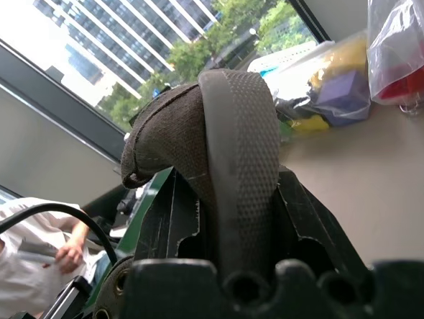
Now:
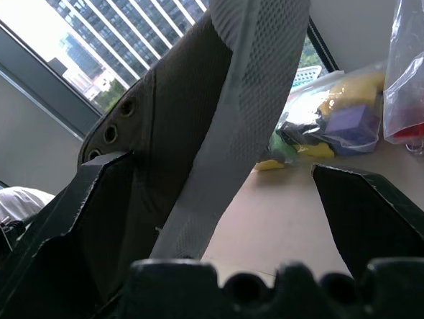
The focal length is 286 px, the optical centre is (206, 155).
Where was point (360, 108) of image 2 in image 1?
[350, 74]
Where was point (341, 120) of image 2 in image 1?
[331, 89]
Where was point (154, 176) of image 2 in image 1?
moved
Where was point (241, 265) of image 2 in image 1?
hidden
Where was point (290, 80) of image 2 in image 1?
moved
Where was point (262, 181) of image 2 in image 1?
hidden
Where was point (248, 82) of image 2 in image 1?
moved
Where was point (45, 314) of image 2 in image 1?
on the gripper
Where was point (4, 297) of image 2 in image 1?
on the gripper
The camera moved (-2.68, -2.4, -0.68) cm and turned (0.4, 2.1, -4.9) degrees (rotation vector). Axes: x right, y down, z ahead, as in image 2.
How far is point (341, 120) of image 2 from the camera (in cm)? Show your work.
Match in image 1: (331, 89)
Lens distortion: small
With the camera's turn undone = (331, 89) rotated by (-0.4, -2.1, 4.9) degrees = (324, 102)
Shift in y = 102 - 120 = -18 px
Pixels from centre = 102 - 155 = -53 px
Depth = (focal length × move down - pixels from centre × move ahead) / shift = (286 × (-2.4) - (-53) × (-0.68)) / (-18) = (-686.4 - 36.04) / (-18) = -722.44 / (-18) = 40.1 cm
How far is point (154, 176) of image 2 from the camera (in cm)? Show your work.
Match in image 1: it moved, so can't triangulate
Estimated depth ≈ 10.5 cm
